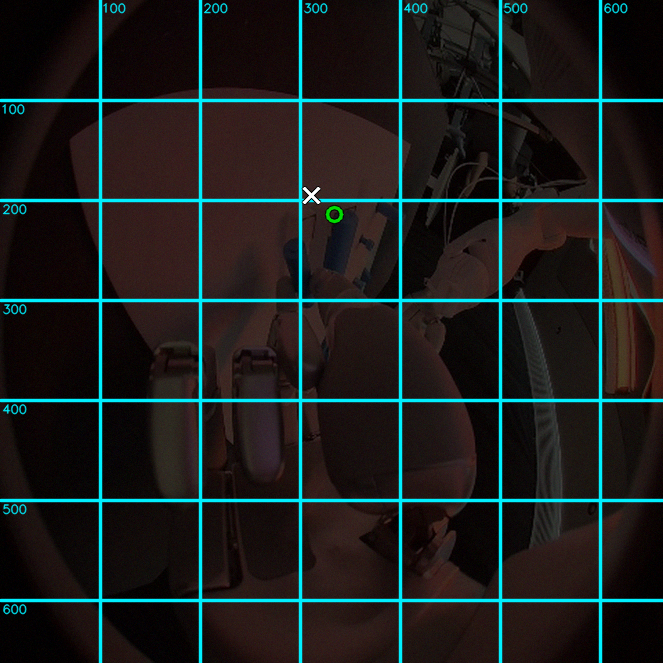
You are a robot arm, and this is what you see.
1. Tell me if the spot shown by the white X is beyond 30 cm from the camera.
no
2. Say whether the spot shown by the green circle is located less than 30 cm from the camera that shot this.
yes
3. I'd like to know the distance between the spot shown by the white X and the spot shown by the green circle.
Around 2.3 cm.
